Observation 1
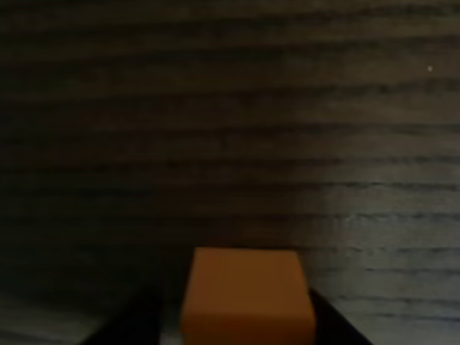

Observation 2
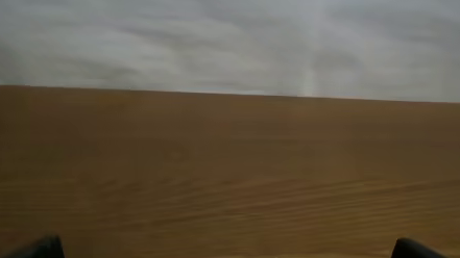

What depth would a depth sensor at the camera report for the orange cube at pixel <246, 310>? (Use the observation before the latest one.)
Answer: 2.9 inches
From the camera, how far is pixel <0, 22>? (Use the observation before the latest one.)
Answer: 3.3 inches
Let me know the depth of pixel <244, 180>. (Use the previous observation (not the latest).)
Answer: 3.7 inches
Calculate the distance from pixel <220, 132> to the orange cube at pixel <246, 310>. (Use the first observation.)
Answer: 1.6 inches
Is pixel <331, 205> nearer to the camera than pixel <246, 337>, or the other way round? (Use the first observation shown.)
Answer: pixel <246, 337>
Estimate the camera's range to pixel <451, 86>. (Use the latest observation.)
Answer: 28.3 inches
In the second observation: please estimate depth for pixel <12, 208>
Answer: 13.2 inches
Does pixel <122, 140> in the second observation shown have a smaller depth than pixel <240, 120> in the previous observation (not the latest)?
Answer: no
